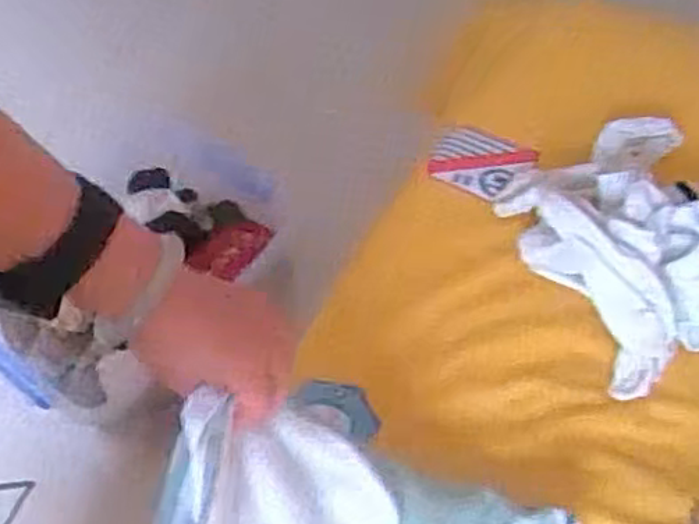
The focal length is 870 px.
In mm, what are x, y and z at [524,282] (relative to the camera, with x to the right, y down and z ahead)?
(148, 17, 737)

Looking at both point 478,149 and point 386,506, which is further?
point 478,149

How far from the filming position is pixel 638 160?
2.549ft

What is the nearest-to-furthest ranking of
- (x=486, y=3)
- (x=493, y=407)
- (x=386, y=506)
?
(x=386, y=506), (x=493, y=407), (x=486, y=3)

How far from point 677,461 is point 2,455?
2.415ft

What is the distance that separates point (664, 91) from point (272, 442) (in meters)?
0.673

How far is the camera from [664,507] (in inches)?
25.33

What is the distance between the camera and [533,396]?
68.7 centimetres

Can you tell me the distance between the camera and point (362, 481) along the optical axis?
1.903ft

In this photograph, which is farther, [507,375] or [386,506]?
[507,375]

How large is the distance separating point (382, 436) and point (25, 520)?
55.4cm

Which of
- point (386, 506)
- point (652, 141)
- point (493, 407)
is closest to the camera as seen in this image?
point (386, 506)

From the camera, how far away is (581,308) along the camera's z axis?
0.726 meters

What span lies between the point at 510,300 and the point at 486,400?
9.2 cm

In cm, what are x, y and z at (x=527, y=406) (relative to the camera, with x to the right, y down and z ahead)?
(13.9, 11.3, 68.3)

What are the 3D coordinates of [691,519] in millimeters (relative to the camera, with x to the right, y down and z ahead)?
(251, 189, 640)

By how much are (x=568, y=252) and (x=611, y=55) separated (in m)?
0.393

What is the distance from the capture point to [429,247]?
2.461ft

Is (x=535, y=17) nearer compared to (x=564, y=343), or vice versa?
(x=564, y=343)

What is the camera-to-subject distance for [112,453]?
1028 millimetres

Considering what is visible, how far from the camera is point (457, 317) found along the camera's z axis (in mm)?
722

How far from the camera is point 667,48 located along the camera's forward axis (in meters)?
0.970

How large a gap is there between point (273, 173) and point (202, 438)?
65.2 cm
